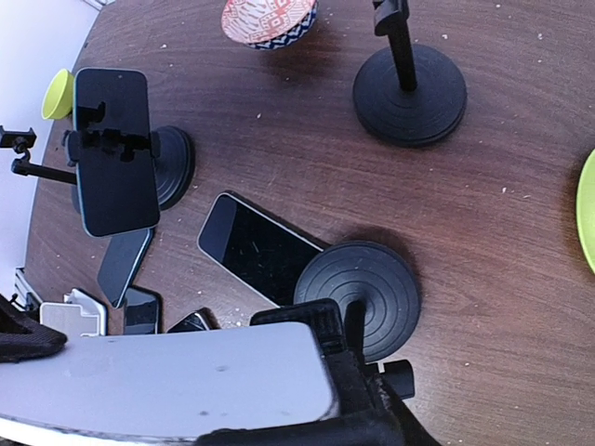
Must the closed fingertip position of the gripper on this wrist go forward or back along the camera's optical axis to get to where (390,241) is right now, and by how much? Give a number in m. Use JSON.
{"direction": "forward", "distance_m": 0.187}

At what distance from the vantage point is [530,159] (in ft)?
0.775

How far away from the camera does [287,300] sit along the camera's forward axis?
300 millimetres

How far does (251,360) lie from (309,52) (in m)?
0.340

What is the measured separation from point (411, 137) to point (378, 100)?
47mm

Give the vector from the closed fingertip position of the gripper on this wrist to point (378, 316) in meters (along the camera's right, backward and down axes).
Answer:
(0.064, -0.164, 0.027)

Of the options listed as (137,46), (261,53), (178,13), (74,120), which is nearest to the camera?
(74,120)

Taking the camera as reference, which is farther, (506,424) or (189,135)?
(189,135)

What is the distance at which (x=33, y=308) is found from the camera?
500 mm

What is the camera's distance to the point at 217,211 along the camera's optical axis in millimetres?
341

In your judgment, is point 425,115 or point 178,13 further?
point 178,13

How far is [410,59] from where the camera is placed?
8.48 inches

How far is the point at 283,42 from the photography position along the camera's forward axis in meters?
0.298

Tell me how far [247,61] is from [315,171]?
176 mm

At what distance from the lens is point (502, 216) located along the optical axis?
243 millimetres

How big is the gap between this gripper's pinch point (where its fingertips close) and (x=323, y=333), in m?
0.020

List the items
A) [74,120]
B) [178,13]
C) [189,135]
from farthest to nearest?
[178,13] > [189,135] > [74,120]

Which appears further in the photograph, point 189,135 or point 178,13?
point 178,13

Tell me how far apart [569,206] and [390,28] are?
228 millimetres

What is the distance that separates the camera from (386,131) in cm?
27.3

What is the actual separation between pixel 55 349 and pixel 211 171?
0.964 ft

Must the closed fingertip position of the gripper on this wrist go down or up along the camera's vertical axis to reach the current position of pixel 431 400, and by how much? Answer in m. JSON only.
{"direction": "down", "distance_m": 0.115}

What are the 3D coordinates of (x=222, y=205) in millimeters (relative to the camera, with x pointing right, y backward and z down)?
(-87, -339, -16)

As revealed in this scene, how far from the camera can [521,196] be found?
23.8cm

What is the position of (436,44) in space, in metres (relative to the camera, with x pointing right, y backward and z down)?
(0.141, -0.276, -0.185)

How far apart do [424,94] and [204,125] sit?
0.257 metres

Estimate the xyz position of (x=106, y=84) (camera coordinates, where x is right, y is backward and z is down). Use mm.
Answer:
(-169, -219, -118)
